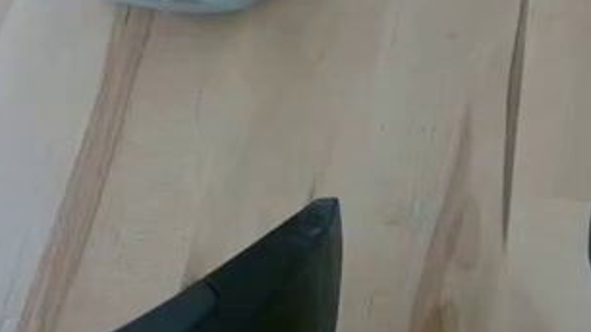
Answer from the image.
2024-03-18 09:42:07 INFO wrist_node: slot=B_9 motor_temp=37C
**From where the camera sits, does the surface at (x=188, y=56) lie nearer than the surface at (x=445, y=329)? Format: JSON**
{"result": false}

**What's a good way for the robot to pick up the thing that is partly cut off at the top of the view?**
Move the camera to see all of it first, then close the gripper on it gently.

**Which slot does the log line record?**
Slot B_9

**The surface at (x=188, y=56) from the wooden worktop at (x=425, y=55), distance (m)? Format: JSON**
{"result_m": 0.076}

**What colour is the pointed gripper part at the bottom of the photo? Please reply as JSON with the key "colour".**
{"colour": "black"}

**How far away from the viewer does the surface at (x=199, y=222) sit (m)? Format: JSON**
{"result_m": 0.188}

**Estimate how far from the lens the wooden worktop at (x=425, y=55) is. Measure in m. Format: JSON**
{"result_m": 0.185}

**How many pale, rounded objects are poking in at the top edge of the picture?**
There is one, just peeking in at the top left.

